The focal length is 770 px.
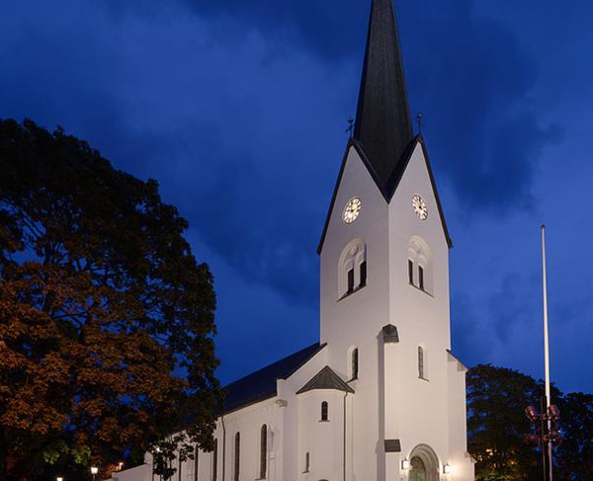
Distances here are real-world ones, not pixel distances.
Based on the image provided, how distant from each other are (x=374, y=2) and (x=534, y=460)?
3404 cm

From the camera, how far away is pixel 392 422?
39.6m

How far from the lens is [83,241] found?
24.8 metres

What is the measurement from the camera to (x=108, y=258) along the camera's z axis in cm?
2580

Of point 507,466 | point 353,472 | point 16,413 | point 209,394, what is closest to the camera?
point 16,413

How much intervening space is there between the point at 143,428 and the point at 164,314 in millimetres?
3856

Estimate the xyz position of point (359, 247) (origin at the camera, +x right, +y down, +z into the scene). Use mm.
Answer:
(3774, 411, 46334)

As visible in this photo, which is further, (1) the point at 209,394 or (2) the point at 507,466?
(2) the point at 507,466

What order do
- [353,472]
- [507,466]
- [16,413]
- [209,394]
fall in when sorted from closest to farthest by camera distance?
1. [16,413]
2. [209,394]
3. [353,472]
4. [507,466]

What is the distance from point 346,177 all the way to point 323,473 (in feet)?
59.2

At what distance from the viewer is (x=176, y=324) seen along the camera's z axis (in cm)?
2716

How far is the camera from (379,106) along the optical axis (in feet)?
159

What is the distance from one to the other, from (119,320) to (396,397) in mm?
19650

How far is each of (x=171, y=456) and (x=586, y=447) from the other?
43.5m

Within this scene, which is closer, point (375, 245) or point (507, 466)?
point (375, 245)

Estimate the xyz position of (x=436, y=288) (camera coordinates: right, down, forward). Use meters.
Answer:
(8.25, 2.85, 45.48)

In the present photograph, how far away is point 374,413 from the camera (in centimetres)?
4096

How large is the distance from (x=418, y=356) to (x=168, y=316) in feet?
64.4

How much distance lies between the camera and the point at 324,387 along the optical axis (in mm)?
41959

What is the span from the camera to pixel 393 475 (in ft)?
126

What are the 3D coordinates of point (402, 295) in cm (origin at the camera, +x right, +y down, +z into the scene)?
(588, 305, 4270)

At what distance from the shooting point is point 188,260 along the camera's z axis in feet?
90.3
